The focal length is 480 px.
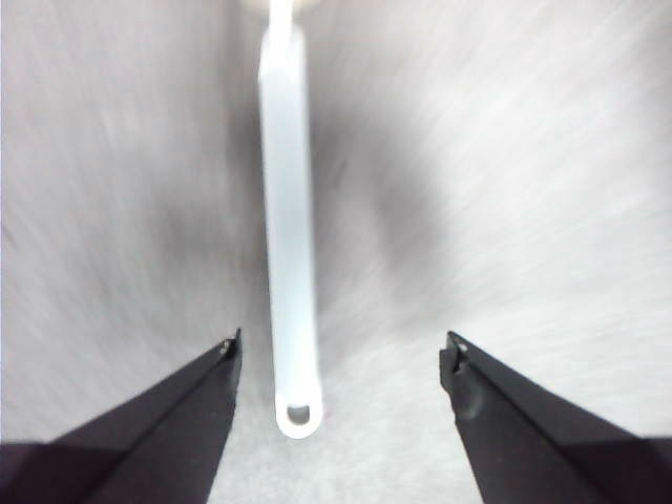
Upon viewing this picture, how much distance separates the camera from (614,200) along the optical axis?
25.2cm

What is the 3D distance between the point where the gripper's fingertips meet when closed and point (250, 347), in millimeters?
93

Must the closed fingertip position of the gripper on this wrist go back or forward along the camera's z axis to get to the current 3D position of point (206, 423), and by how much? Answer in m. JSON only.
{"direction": "back", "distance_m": 0.028}

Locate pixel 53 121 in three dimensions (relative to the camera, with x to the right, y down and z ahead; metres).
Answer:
(-0.131, -0.059, 0.216)

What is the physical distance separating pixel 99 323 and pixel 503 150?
0.210 m

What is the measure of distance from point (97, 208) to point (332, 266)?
0.355 ft

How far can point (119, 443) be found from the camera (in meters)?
0.078

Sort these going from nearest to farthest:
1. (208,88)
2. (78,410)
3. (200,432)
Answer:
(200,432)
(78,410)
(208,88)

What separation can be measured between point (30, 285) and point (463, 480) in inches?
8.28

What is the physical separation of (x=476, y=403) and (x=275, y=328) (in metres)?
0.122

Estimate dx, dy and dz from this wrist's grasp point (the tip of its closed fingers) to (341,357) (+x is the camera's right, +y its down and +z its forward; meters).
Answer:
(-0.001, 0.022, 0.087)

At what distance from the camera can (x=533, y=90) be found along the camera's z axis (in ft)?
0.833

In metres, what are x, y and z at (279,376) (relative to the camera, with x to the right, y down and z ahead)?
(-0.029, 0.056, 0.214)

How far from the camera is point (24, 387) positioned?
199 millimetres

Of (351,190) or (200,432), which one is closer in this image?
(200,432)

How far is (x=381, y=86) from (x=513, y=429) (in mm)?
191

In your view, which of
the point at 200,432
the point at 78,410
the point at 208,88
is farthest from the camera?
the point at 208,88

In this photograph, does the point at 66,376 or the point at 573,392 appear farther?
the point at 573,392

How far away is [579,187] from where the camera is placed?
0.820 feet

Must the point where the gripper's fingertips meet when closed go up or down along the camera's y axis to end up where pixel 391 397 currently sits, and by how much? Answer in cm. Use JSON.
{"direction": "down", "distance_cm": 4.0}

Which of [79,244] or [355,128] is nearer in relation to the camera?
[79,244]

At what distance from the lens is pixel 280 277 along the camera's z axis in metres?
0.216

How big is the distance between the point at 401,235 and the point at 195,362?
14.0cm

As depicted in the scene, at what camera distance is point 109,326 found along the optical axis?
0.681 ft

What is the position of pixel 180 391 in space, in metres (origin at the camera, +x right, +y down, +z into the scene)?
(-0.033, 0.028, 0.097)

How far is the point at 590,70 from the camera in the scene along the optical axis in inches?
10.24

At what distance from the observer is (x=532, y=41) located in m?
0.257
